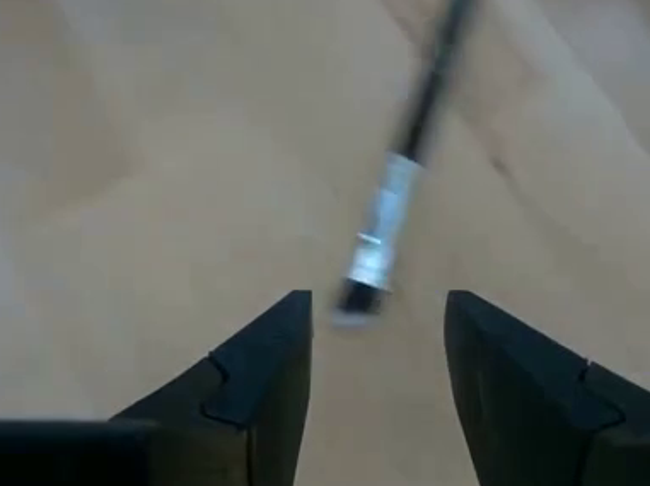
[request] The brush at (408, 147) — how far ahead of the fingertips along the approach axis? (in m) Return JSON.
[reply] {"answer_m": 0.081}
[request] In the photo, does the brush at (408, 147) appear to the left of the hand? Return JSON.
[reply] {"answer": false}
